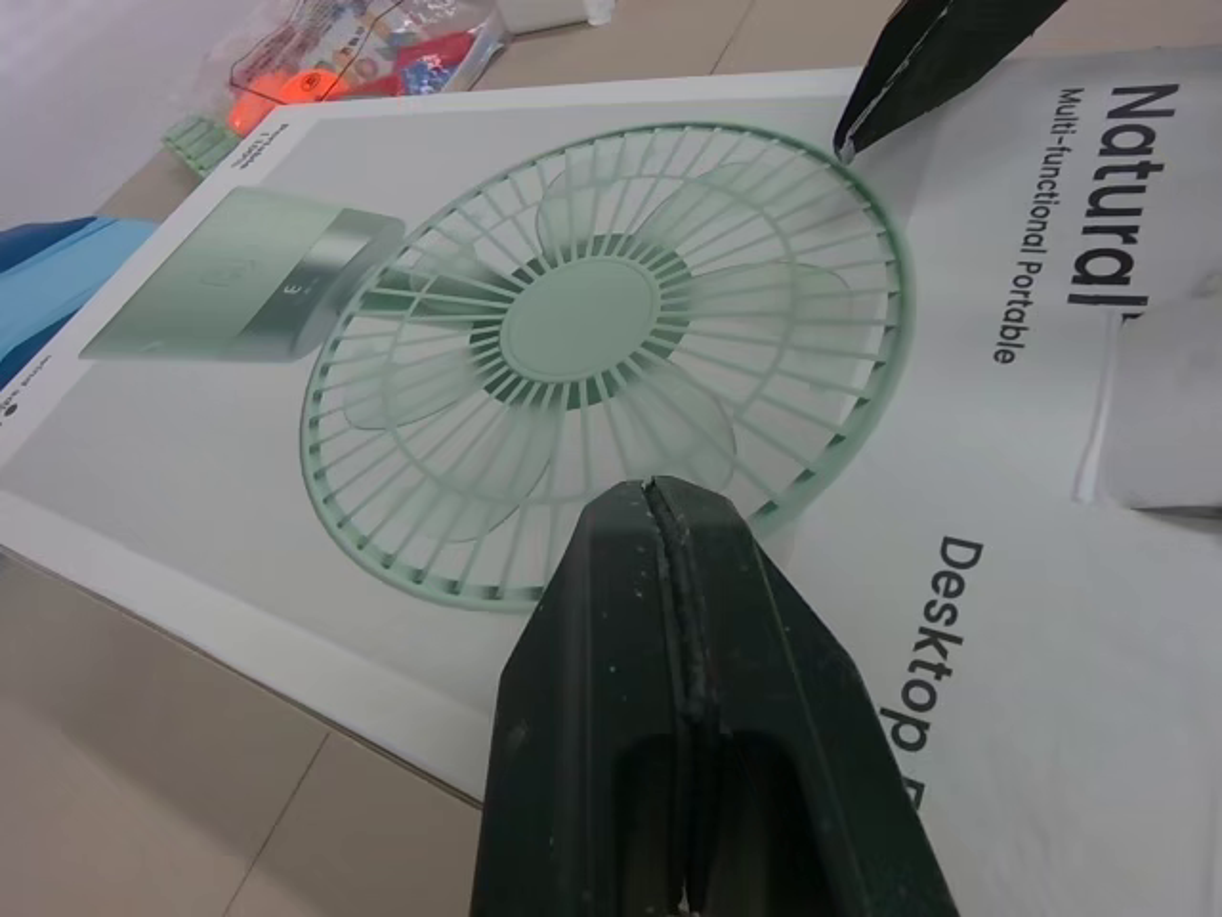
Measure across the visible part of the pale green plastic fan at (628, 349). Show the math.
Actual size: about 10.6 cm
Endpoints: (304, 457), (900, 259)
Size in the image = sqrt((900 - 304)^2 + (457 - 259)^2) = 628 px
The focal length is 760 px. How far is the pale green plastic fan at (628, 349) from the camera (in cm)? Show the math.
Distance from the camera = focal length * actual size / size in the image = 760 * 10.6 / 628 = 12.8 cm
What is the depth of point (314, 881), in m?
0.18
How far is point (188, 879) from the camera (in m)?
0.19
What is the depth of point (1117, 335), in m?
0.10
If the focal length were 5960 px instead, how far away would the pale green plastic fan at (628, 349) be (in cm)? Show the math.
Distance from the camera = focal length * actual size / size in the image = 5960 * 10.6 / 628 = 100.6 cm
